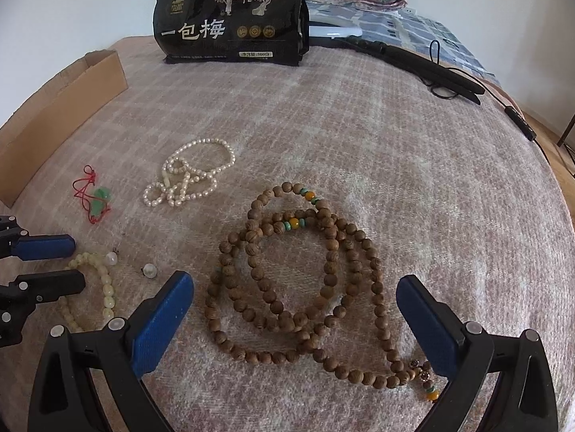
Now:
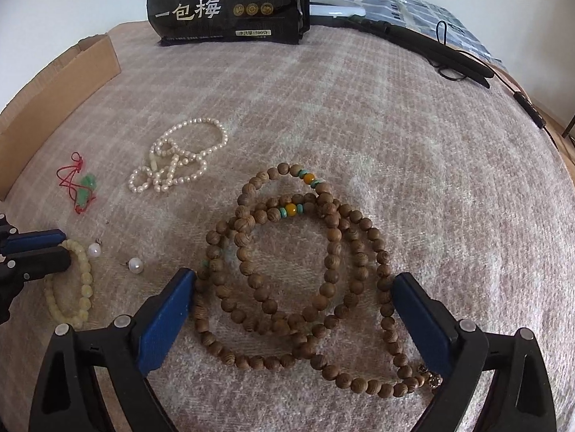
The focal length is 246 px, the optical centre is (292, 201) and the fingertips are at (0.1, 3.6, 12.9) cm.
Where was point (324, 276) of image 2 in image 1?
[323, 281]
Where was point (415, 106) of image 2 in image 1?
[407, 127]
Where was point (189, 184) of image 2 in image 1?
[201, 199]
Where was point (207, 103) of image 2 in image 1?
[214, 124]
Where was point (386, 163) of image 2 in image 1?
[379, 181]
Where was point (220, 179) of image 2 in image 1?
[229, 196]
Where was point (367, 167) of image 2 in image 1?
[362, 185]
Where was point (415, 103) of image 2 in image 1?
[407, 123]
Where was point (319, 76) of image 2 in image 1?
[318, 98]
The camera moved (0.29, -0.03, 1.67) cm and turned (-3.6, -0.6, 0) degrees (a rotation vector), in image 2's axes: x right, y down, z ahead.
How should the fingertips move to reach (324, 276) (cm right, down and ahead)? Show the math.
Match in image 1: (323, 281)
Lens distortion: too large to triangulate
Estimated depth ≈ 10.3 cm
Right of the camera = (x - centre x) * depth / focal length = (324 - 292) * 10.3 / 246 = 1.3 cm
Down from the camera = (y - centre y) * depth / focal length = (276 - 201) * 10.3 / 246 = 3.1 cm
From the fingertips = (right, down, depth) - fingertips = (1.3, 3.1, 10.3) - (0.1, 3.6, 12.9) = (1.2, -0.5, -2.6) cm
Would closing now pinch that exact spot? maybe
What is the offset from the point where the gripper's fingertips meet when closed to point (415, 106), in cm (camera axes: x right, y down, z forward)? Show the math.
Match in image 1: (407, 127)
Lens distortion: too large to triangulate
Estimated depth ≈ 18.6 cm
Right of the camera ≈ 10.9 cm
Down from the camera ≈ -8.4 cm
From the fingertips = (right, down, depth) - fingertips = (10.9, -8.4, 18.6) - (0.1, 3.6, 12.9) = (10.8, -12.0, 5.7) cm
Would closing now pinch that exact spot? no
